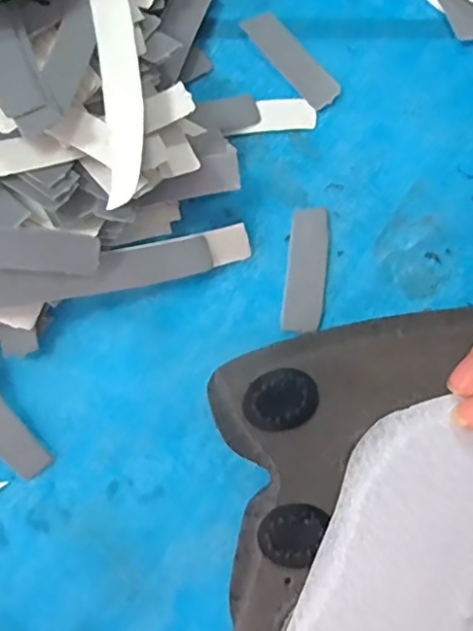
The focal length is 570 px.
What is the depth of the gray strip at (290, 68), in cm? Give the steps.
Opposite edges: (251, 18), (332, 104)
Physical size ≈ 4.5 cm
Apparent size = √((332 − 251)² + (104 − 18)²) = 118 px
Depth = focal length × physical size / apparent size = 570 × 4.5 / 118 = 21.7 cm
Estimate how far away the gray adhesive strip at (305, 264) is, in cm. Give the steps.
Opposite edges: (313, 207), (300, 334)
Physical size ≈ 4.6 cm
Apparent size = √((313 − 300)² + (334 − 207)²) = 128 px
Depth = focal length × physical size / apparent size = 570 × 4.6 / 128 = 20.5 cm
